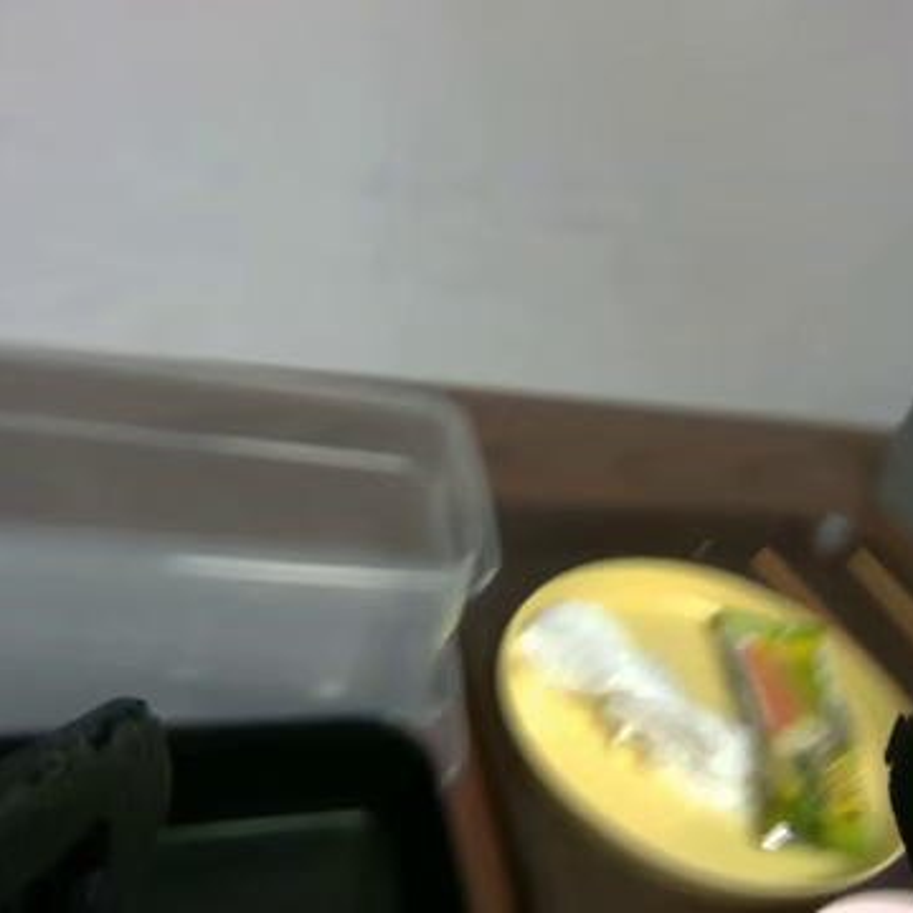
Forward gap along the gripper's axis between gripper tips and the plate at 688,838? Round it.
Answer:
Close to 6 in.
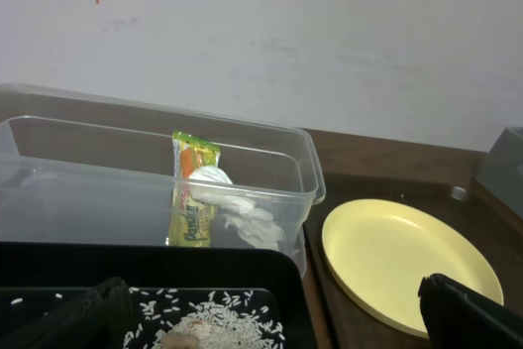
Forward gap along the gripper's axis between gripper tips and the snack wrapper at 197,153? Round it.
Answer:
Close to 10 in.
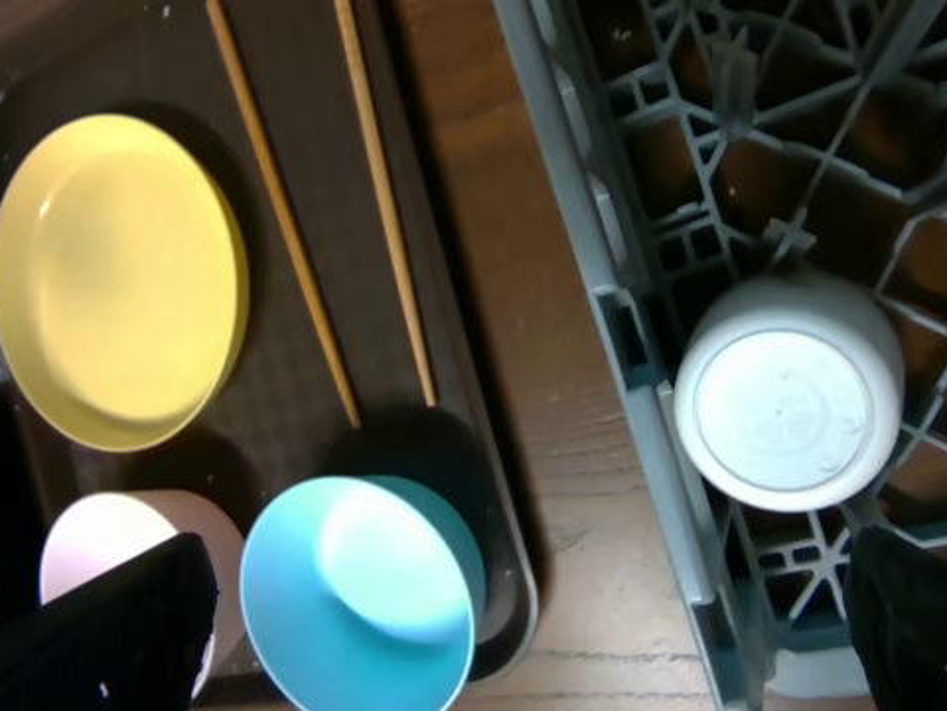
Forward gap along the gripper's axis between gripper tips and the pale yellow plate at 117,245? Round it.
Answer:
Close to 11 in.
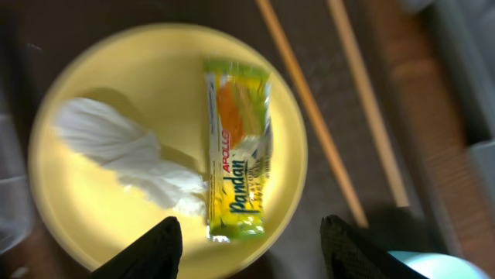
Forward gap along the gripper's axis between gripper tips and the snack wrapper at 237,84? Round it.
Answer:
Close to 5 in.
